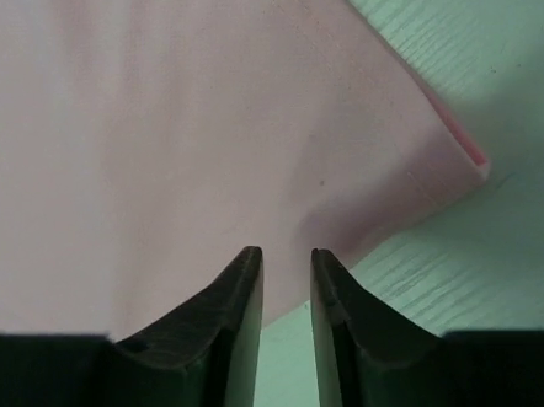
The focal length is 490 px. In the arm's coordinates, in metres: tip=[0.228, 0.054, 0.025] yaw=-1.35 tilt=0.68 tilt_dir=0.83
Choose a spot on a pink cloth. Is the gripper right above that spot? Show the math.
Pink cloth: pixel (143, 94)
Where the gripper would land: (306, 224)
Error right in the picture ~ -0.068 m
Error up in the picture ~ 0.041 m
Picture right, in the arm's axes = (cos(yaw), sin(yaw)) = (cos(-1.35), sin(-1.35)) = (0.219, -0.976)
Picture up, in the arm's axes = (-sin(yaw), cos(yaw)) = (0.976, 0.219)
Move = error right * picture right + error up * picture up = -0.068 * (0.219, -0.976) + 0.041 * (0.976, 0.219) = (0.025, 0.075) m
Goal = tip + move = (0.228, 0.054) + (0.025, 0.075) = (0.253, 0.129) m
Length of the move = sqrt(0.025**2 + 0.075**2) = 0.079 m
Lined up (within 0.02 m)? 0.079 >= 0.02, so no
